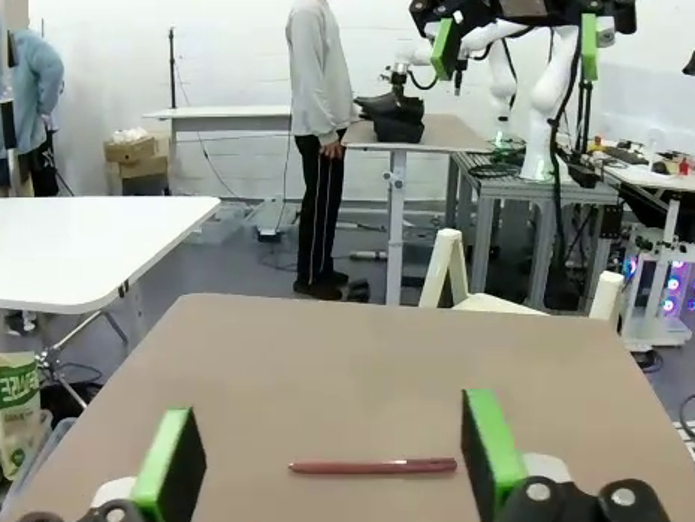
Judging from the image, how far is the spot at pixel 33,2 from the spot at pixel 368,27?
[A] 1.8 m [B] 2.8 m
B
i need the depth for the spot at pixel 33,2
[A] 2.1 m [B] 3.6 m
B
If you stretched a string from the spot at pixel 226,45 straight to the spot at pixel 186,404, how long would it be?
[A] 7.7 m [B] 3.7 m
B
